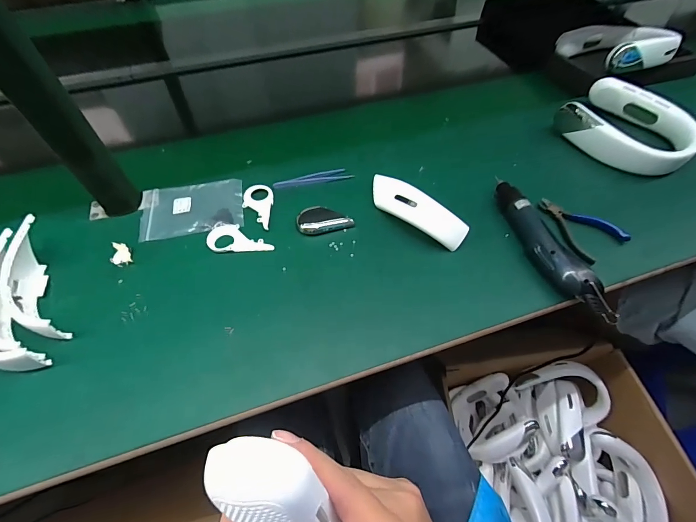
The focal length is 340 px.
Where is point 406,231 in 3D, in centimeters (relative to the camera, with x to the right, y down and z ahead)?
(8.7, -4.3, 50.4)

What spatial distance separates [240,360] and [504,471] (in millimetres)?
777

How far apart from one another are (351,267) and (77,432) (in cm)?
36.5

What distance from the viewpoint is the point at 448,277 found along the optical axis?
46.7 centimetres

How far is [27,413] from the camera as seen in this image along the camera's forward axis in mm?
377

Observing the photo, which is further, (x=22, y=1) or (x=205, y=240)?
(x=22, y=1)

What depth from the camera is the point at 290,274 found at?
1.535 feet

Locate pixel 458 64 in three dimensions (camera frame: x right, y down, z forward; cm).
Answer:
(60.8, -108.4, 188.8)

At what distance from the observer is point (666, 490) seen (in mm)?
816

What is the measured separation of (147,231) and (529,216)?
55.2 cm

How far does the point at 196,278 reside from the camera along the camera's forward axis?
0.462 meters

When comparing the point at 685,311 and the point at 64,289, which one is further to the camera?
the point at 685,311

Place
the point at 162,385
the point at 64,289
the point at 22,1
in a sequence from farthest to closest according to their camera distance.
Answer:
the point at 22,1
the point at 64,289
the point at 162,385

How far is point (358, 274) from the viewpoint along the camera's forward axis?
0.468 meters

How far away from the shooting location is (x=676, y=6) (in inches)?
71.18

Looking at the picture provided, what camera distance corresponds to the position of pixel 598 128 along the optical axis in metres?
0.565

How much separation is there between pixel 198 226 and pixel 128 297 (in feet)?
0.439

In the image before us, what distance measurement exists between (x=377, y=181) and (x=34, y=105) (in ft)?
1.408

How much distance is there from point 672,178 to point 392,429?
629 millimetres

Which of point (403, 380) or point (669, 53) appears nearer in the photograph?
point (403, 380)

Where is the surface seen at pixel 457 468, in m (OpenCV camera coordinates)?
(0.149, 0.282, 0.458)

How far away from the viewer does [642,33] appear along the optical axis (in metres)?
0.743

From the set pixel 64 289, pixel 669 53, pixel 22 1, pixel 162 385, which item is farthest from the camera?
pixel 22 1
